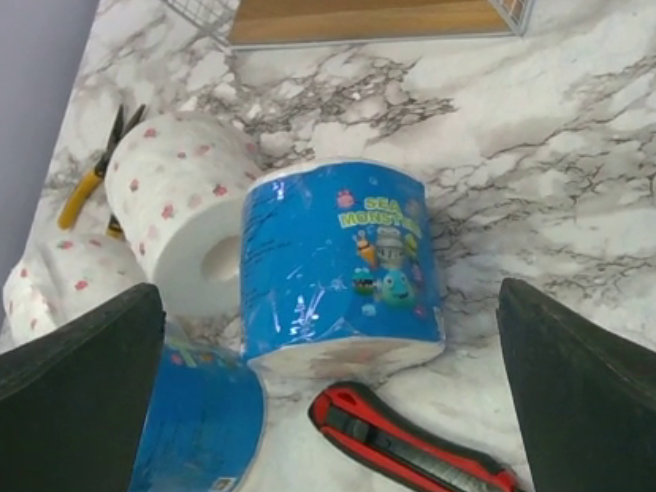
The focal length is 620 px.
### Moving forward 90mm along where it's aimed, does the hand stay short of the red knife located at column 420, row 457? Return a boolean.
False

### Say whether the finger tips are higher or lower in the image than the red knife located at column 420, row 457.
The finger tips are higher in the image.

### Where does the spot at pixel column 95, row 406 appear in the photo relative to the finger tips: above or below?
The spot at pixel column 95, row 406 appears below the finger tips in the photo.

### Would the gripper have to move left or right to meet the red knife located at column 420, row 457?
Hmm, right.

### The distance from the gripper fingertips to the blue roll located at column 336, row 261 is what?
166mm, roughly.

